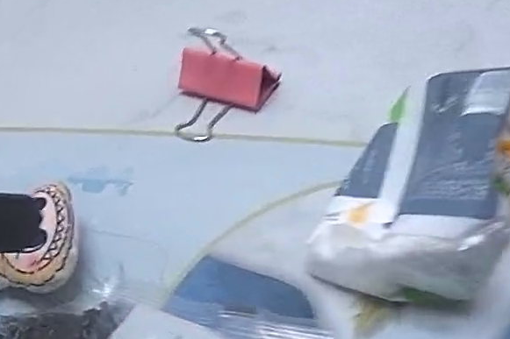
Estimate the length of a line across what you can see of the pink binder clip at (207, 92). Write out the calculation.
True span ≈ 5.6 cm
Edge pixels: (177, 135), (236, 52)
Span in the image = √((236 − 177)² + (135 − 52)²) = 102 px
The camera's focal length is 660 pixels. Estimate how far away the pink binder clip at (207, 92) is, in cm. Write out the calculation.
Distance from the camera = focal length × true span ÷ span in the image = 660 × 5.6 ÷ 102 = 36.2 cm
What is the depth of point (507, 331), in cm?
25.6
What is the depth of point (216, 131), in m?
0.35
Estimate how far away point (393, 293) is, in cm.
25.9
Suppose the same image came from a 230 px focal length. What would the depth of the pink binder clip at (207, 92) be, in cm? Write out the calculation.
Distance from the camera = focal length × true span ÷ span in the image = 230 × 5.6 ÷ 102 = 12.6 cm
